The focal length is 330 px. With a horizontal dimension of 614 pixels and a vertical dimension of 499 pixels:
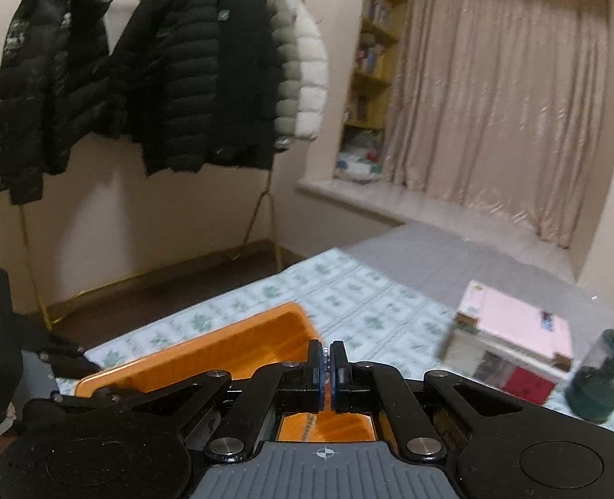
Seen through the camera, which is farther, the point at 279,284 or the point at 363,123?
the point at 363,123

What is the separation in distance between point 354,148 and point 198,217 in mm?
1110

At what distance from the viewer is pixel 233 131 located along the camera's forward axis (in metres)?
0.923

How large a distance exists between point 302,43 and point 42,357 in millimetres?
1155

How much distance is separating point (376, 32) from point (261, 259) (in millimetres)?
1655

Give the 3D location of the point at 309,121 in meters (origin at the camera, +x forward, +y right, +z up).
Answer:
(1.087, 0.003, 0.435)

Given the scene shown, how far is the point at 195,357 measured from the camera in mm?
292

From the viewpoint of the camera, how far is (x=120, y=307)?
132.8 cm

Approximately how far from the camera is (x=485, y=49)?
1.625 meters

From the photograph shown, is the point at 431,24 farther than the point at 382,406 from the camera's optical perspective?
Yes

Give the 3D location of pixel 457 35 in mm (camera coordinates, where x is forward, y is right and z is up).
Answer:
(1704, 951, 1414)

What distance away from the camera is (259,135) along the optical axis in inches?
39.52

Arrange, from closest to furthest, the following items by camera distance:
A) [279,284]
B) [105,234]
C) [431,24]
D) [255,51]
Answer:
[279,284] → [255,51] → [105,234] → [431,24]

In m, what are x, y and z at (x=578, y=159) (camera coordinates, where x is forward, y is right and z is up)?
(1.384, 1.516, 0.537)

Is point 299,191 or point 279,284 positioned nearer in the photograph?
point 279,284

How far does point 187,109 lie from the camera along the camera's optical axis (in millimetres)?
821

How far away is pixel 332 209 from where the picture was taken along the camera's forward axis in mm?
1729

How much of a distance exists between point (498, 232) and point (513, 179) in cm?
47.4

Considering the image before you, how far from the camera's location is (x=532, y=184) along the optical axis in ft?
5.431

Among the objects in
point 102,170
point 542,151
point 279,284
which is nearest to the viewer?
point 279,284

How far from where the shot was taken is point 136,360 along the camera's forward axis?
255 mm

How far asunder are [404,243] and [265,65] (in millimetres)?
723

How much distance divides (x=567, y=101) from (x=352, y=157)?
4.700 ft
